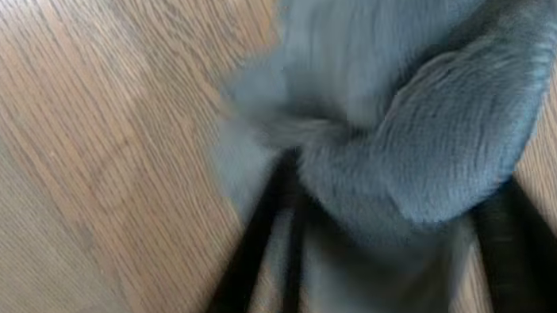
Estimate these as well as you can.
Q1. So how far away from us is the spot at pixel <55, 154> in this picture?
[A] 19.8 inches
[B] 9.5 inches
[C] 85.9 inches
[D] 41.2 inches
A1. A

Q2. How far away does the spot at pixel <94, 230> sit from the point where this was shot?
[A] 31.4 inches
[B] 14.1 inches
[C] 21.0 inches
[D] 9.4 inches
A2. C

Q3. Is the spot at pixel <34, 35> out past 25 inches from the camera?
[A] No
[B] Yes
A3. A

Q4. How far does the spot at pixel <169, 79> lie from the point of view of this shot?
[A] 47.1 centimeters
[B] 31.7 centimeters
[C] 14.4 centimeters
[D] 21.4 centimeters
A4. A

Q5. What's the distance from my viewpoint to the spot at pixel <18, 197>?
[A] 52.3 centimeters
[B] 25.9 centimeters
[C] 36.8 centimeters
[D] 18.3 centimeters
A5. A

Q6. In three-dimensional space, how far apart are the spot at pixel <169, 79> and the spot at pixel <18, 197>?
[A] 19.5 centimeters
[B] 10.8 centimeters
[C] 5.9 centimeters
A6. A

